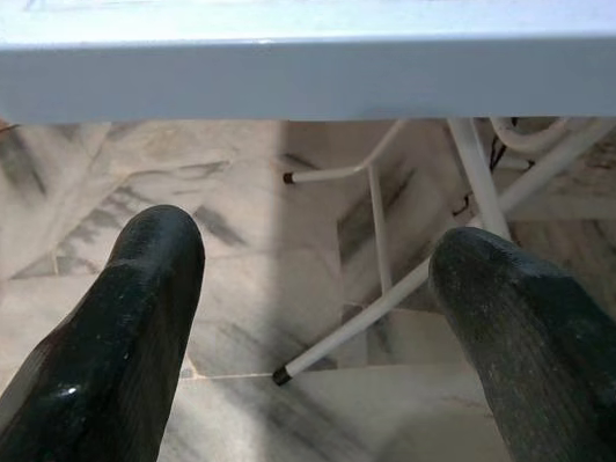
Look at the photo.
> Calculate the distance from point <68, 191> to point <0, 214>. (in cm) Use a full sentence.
The vector from point <68, 191> to point <0, 214> has a length of 15.7 cm.
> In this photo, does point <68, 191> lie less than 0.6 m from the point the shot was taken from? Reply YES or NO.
NO
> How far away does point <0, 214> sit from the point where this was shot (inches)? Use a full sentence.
Measured from the camera, point <0, 214> is 41.7 in away.
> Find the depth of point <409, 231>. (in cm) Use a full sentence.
Point <409, 231> sits 101.4 cm from the camera.
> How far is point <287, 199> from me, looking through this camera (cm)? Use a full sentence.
The distance between the lens and point <287, 199> is 106.7 cm.
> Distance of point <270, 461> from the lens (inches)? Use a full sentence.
In camera coordinates, point <270, 461> has a depth of 30.0 in.
